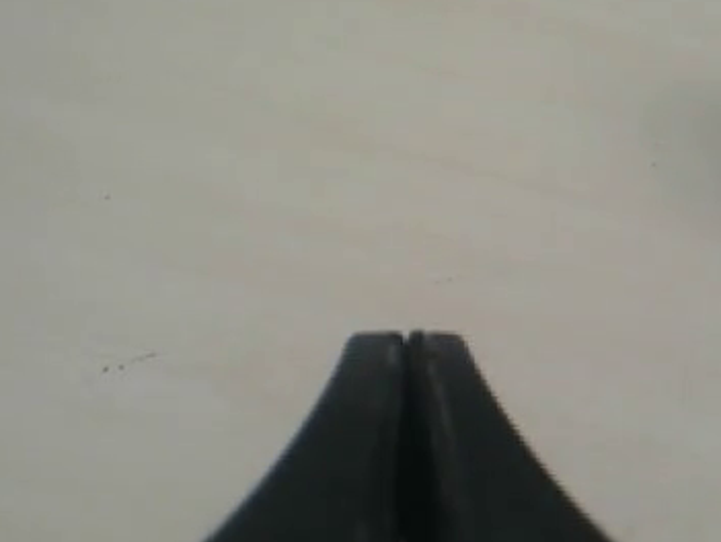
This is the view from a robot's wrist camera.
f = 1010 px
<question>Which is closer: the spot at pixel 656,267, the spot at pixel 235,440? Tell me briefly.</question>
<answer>the spot at pixel 235,440</answer>
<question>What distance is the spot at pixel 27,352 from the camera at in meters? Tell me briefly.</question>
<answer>Approximately 0.329 metres.</answer>
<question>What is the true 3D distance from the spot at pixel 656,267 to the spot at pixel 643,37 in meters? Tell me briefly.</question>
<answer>Best guess: 0.189 metres.</answer>
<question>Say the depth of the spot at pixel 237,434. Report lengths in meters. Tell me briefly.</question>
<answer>Approximately 0.318 metres.</answer>
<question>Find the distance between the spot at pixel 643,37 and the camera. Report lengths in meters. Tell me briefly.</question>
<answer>0.538 metres from the camera.</answer>
